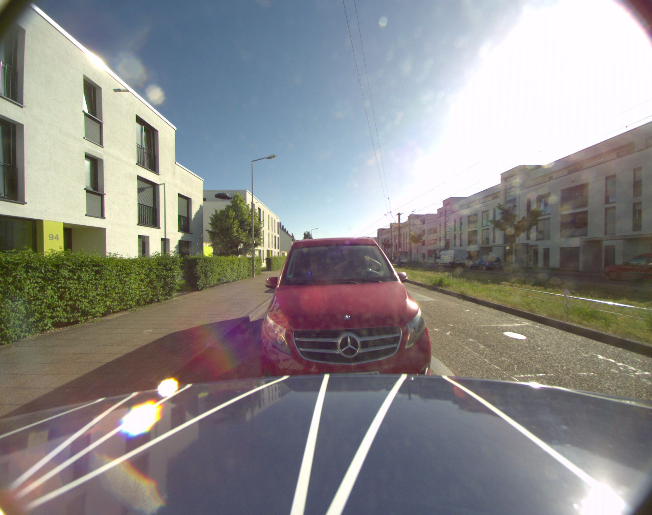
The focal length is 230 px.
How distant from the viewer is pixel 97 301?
526 centimetres

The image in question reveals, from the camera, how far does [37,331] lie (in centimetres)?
416

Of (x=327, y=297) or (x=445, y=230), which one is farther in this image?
(x=445, y=230)

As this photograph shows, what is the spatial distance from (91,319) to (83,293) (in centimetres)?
68

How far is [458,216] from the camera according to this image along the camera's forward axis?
42865 millimetres

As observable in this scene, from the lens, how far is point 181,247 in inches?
572

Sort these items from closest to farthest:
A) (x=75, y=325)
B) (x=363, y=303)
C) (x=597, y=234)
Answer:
(x=363, y=303), (x=75, y=325), (x=597, y=234)

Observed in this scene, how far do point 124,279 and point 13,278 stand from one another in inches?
84.9

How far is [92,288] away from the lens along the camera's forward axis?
5120 mm

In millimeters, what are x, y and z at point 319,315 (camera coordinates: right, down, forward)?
(-88, 584, 2424)

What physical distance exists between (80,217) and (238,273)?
6997mm

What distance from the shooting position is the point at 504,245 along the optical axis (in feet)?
91.9

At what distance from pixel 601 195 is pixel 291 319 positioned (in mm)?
32313

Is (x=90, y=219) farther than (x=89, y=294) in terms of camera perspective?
Yes

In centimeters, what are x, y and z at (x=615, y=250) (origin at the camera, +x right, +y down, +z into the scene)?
(2514, -88, 1998)

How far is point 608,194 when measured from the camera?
2054cm

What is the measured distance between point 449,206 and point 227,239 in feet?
151

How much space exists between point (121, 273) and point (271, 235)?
32.3 meters

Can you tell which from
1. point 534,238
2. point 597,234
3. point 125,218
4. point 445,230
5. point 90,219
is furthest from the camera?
point 445,230

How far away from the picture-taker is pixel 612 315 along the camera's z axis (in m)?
6.18

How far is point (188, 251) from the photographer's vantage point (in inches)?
595

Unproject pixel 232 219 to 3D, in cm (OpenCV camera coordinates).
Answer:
(-685, -289, 1646)

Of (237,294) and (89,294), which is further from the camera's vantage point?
(237,294)
